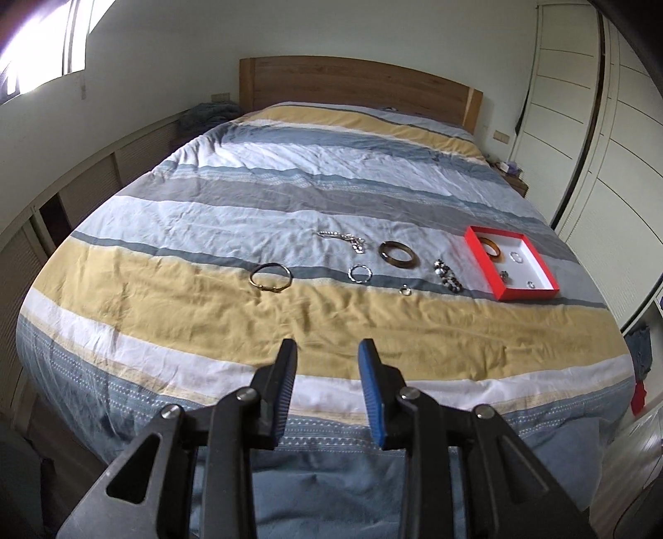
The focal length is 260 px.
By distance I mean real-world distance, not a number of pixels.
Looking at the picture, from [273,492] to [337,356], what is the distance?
0.192 m

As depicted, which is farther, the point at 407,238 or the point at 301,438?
the point at 407,238

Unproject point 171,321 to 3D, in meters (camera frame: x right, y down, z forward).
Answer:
(-0.236, 0.064, 0.328)

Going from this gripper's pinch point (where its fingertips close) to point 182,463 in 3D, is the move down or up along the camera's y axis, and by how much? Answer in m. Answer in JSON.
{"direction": "down", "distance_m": 0.018}

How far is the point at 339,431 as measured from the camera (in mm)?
237

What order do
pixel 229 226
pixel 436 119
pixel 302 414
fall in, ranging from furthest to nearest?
pixel 436 119
pixel 229 226
pixel 302 414

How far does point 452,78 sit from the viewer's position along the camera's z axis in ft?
4.316

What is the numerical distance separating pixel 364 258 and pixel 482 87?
6.839ft

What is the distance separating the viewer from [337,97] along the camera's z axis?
4.975 ft

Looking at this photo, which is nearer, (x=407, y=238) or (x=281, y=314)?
(x=281, y=314)

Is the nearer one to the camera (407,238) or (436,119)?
(407,238)

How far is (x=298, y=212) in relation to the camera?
0.561 meters

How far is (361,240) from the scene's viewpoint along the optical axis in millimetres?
505

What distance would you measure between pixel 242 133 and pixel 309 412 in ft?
4.315

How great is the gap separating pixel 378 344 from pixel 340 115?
4.746ft

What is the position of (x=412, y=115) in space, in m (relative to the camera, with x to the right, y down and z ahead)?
(0.585, -1.129, 1.428)

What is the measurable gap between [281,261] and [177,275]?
0.189 m

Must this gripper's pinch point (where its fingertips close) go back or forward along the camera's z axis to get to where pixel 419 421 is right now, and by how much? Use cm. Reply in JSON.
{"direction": "back", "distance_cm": 6.7}

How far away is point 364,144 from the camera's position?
41.61 inches

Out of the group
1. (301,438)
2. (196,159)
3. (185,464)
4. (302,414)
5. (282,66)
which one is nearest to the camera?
(185,464)

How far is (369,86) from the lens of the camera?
144.0 cm

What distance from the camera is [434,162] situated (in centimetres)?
101.6

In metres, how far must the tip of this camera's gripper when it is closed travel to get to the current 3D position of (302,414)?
0.187

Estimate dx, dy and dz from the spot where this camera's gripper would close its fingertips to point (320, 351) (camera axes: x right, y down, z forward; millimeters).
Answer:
(-10, 61, 197)

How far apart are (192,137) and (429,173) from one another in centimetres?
162.3

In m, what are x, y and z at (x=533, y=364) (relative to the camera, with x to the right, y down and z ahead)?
(0.364, 0.151, 0.324)

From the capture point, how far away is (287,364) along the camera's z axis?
3.79 inches
